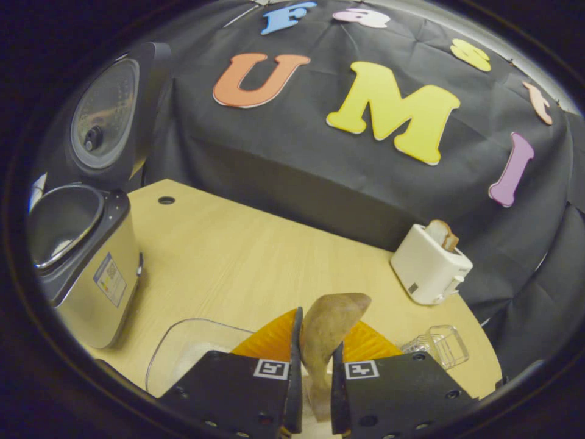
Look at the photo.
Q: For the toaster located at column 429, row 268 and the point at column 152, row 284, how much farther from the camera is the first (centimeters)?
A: 11.9 centimeters.
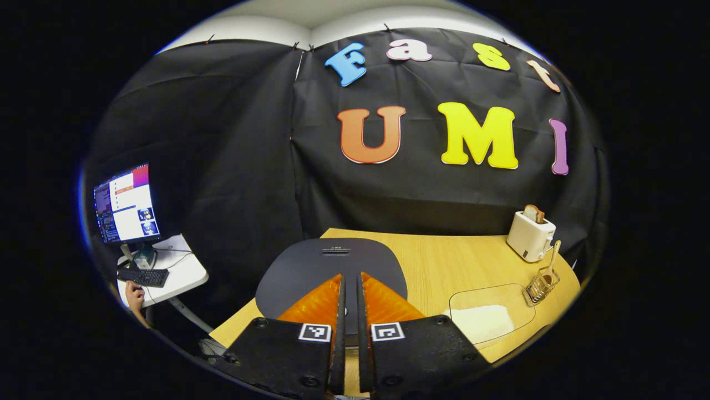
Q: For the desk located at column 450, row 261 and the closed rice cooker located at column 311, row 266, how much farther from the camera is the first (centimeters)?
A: 24.5 centimeters.
